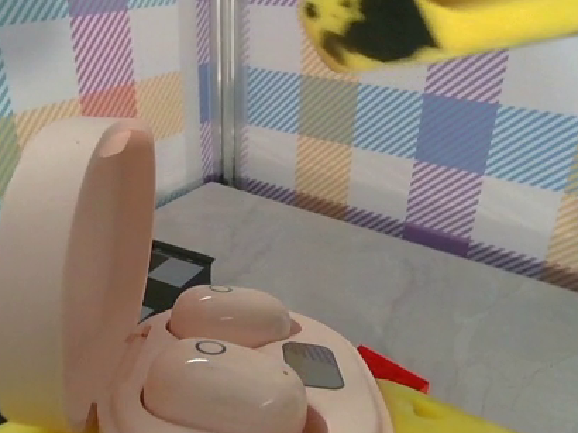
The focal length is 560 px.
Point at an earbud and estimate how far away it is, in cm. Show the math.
Position in the image: (226, 388)
Edge pixels: (151, 366), (305, 417)
Apparent span = √((305 − 151)² + (417 − 366)²) = 162 px
Actual span ≈ 1.9 cm
Depth = focal length × actual span ÷ apparent span = 560 × 1.9 ÷ 162 = 6.6 cm
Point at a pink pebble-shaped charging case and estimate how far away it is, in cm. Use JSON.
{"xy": [69, 351], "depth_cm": 5.6}
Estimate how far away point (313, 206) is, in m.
0.840
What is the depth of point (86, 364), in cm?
6.4
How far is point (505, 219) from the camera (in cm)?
67.6
